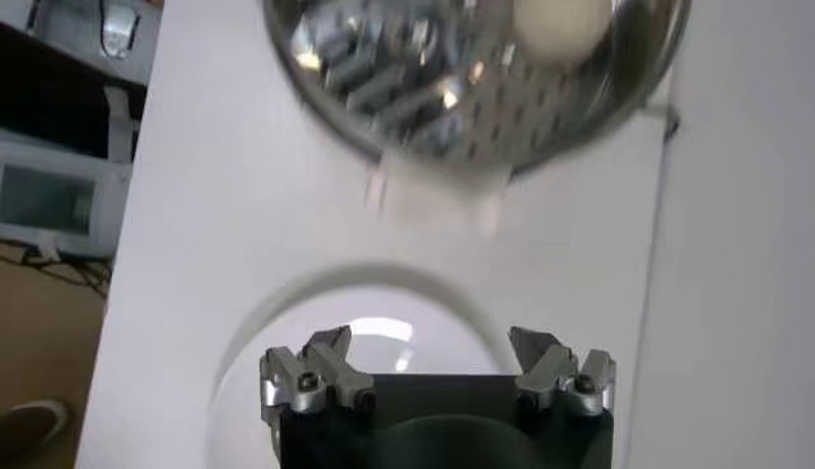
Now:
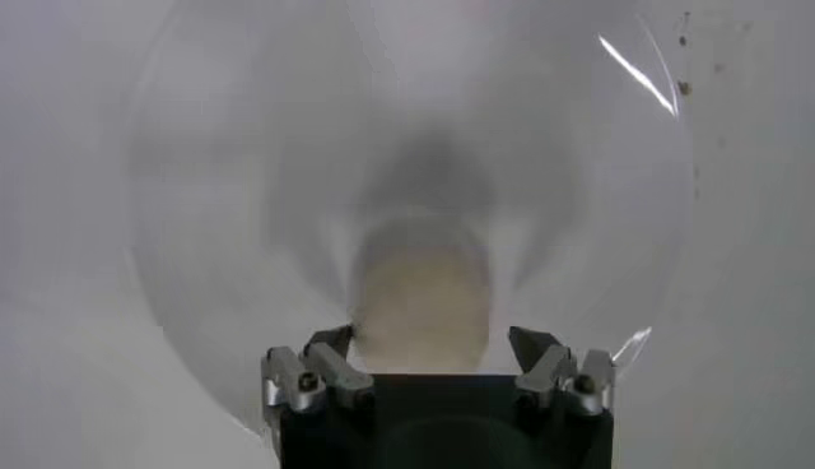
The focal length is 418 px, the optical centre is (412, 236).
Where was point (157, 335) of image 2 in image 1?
out of view
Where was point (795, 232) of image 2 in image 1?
hidden
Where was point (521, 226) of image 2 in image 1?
hidden
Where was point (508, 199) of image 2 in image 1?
hidden
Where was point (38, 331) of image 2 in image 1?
out of view
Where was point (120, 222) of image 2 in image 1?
[201, 421]
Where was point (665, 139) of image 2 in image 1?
hidden
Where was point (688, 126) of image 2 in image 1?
hidden
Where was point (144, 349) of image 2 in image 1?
out of view
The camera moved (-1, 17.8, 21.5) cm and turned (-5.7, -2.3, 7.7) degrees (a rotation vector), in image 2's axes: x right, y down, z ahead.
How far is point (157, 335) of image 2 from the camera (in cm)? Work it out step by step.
Match in image 1: out of view, so can't triangulate
Estimated depth ≈ 23.5 cm
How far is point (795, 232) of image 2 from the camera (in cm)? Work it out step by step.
Match in image 1: hidden, so can't triangulate
Estimated depth ≈ 28.8 cm
